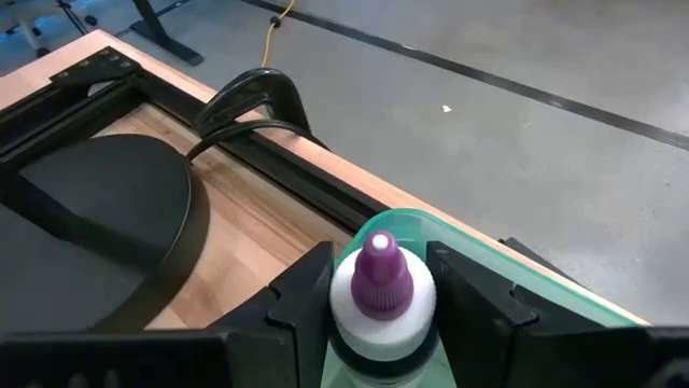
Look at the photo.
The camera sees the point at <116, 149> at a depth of 25 centimetres.
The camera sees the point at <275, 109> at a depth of 28 centimetres.
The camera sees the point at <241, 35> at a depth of 209 centimetres.
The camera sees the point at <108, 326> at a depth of 17 centimetres.
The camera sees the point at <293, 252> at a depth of 21 centimetres.
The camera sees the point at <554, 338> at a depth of 5 centimetres.
